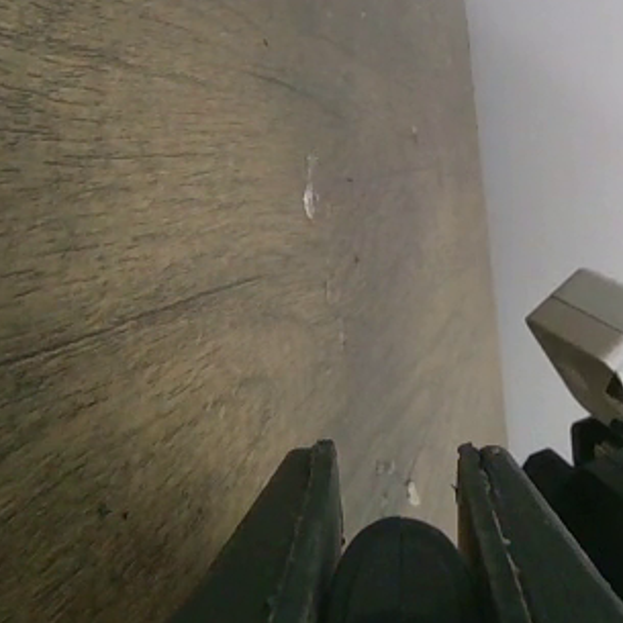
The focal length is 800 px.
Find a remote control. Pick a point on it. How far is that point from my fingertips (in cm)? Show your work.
Where the fingertips would meet: pixel (397, 496), depth ≈ 9.5 cm
Remote control: pixel (395, 607), depth ≈ 6.1 cm
Forward = object depth - fingertip depth = 6.1 - 9.5 = -3.4 cm
Right of the fingertips ≈ 0.0 cm
Down from the fingertips ≈ -0.4 cm
Distance = √(forward² + right² + down²) = √((-3.4)² + 0.0² + (-0.4)²) = 3.4 cm
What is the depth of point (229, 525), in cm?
14.5
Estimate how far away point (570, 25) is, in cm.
71.6
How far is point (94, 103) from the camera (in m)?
0.12
